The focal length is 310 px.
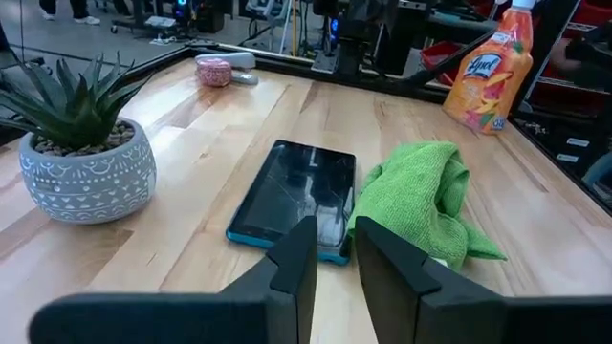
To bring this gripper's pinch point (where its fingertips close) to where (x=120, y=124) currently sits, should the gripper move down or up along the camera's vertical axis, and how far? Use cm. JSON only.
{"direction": "up", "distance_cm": 6.8}

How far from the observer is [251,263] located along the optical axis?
0.267 m

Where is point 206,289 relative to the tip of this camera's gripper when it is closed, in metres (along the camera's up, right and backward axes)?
(-0.069, -0.090, -0.130)

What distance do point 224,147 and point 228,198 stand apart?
0.375 feet

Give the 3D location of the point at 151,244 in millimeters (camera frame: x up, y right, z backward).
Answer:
(-60, -137, -268)

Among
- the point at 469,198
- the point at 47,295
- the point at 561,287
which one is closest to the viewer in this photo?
the point at 47,295

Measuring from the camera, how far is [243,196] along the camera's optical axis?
1.132 ft

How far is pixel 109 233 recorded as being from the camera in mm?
270

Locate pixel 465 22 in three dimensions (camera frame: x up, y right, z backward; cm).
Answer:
(53.0, 54.3, -106.3)

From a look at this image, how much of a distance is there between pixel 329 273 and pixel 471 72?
1.720 feet

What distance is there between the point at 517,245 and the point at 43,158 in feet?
1.501

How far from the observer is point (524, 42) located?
531 mm

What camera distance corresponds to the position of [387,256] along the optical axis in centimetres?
7.4

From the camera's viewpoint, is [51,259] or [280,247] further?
[51,259]

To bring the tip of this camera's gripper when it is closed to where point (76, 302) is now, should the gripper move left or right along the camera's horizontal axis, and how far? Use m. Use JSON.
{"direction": "left", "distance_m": 0.037}

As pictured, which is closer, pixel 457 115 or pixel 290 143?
pixel 290 143

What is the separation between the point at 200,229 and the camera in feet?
0.956

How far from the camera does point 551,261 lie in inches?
12.91

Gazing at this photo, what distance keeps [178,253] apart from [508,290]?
0.989ft

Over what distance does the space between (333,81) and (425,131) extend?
270mm

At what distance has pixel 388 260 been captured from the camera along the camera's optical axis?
0.072 metres

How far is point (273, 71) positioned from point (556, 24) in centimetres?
60.8

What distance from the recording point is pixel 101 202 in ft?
0.831

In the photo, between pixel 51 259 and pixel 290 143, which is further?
pixel 290 143

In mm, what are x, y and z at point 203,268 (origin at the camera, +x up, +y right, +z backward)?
(-77, -87, -255)

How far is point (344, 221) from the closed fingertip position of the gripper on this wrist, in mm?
218

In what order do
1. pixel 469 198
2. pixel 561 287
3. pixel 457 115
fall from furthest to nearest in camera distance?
pixel 457 115 > pixel 469 198 > pixel 561 287
